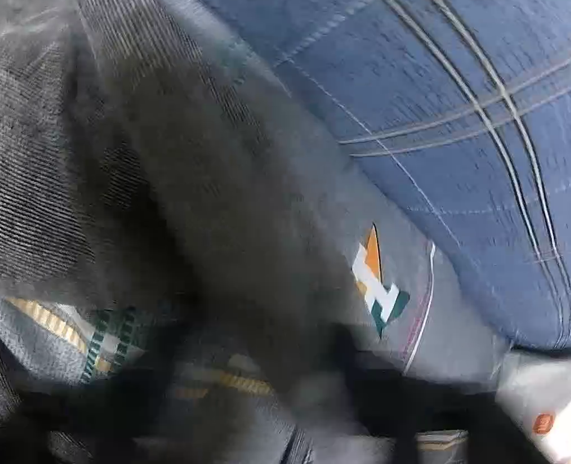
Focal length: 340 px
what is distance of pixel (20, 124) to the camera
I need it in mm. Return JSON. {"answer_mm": 99}
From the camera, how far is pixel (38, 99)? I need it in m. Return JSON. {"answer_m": 0.102}
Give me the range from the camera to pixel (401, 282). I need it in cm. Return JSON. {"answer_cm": 25.9}
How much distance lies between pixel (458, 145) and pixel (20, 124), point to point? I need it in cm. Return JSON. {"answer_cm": 21.2}
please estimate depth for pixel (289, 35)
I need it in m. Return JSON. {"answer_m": 0.142}
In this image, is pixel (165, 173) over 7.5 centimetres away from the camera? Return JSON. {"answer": true}
